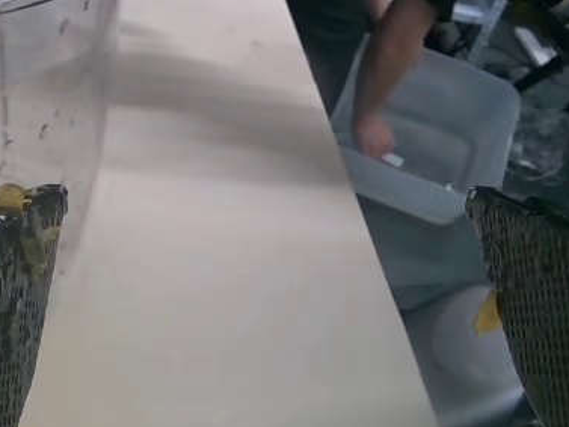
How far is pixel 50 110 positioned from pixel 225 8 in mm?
355

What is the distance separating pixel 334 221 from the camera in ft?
1.113

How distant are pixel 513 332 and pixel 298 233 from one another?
23.5 cm

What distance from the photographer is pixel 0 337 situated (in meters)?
0.068

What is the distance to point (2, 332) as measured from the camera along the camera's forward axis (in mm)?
68

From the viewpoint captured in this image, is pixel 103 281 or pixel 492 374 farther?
pixel 492 374

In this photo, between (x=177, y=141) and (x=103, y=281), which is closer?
(x=103, y=281)

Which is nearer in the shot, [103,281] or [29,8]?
[29,8]

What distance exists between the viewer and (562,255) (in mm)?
80

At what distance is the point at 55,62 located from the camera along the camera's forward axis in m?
0.152

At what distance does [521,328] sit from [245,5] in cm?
46.2

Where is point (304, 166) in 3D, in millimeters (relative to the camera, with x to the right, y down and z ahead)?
(11, -29, 368)

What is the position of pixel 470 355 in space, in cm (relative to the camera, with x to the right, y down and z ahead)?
(11.5, 8.8, 39.7)

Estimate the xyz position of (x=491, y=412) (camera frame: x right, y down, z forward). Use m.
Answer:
(0.121, 0.117, 0.378)

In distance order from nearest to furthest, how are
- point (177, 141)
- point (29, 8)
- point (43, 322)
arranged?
point (43, 322), point (29, 8), point (177, 141)

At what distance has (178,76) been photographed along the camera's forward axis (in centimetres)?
40.1

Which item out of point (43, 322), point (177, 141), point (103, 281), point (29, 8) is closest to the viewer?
point (43, 322)

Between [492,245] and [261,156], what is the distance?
0.900 feet

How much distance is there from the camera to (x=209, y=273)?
291mm

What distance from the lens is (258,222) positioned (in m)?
0.324

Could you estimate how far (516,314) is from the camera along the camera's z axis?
9.1 centimetres

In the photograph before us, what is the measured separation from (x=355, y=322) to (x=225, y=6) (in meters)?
0.312

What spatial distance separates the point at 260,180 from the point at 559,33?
0.186 m
